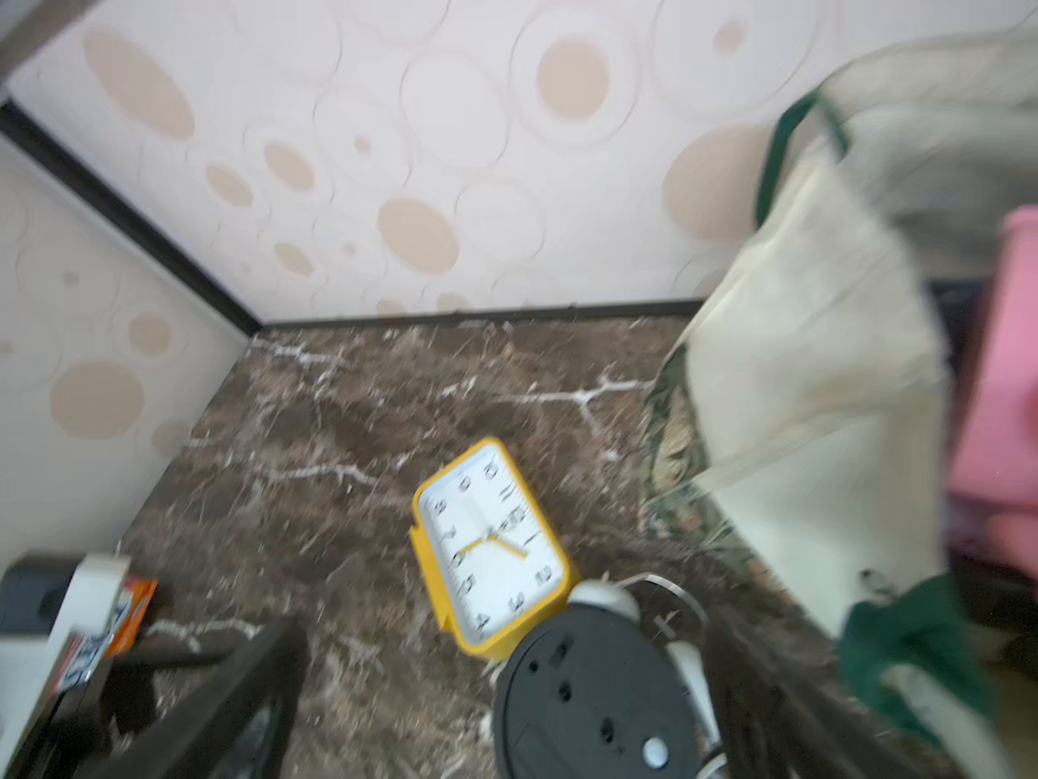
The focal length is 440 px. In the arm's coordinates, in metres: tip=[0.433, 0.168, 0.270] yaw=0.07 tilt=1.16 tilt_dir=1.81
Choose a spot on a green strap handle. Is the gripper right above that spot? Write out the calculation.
Green strap handle: pixel (774, 147)
Going straight down, the gripper lands at: (637, 706)
Error right in the image ≈ 0.168 m
Error up in the image ≈ 0.309 m
Image right, in the arm's axes = (cos(yaw), sin(yaw)) = (cos(0.07), sin(0.07)) = (0.998, 0.070)
Image up, in the arm's axes = (-sin(yaw), cos(yaw)) = (-0.070, 0.998)
Move = error right × image right + error up × image up = 0.168 × (0.998, 0.070) + 0.309 × (-0.070, 0.998) = (0.146, 0.320) m
Target = tip + move = (0.433, 0.168) + (0.146, 0.320) = (0.579, 0.488) m
Distance to move = √(0.146² + 0.320²) = 0.352 m
Lined up (within 0.02 m)? 0.352 ≥ 0.02, so no
